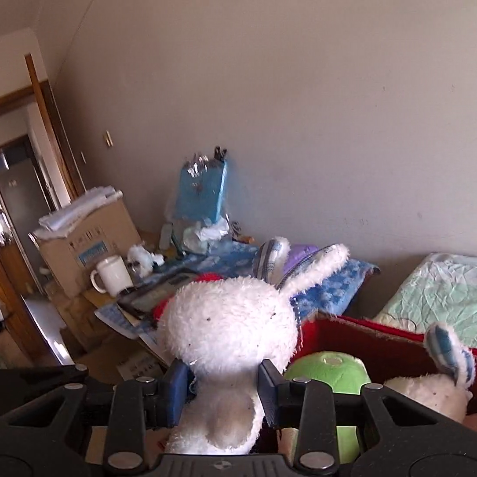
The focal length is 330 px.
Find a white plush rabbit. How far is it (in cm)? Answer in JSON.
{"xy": [220, 328], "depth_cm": 12.9}
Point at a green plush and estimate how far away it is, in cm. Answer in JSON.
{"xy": [342, 371], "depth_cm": 19.6}
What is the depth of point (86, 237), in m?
1.068
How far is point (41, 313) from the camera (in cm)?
287.2
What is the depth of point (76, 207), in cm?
109.1
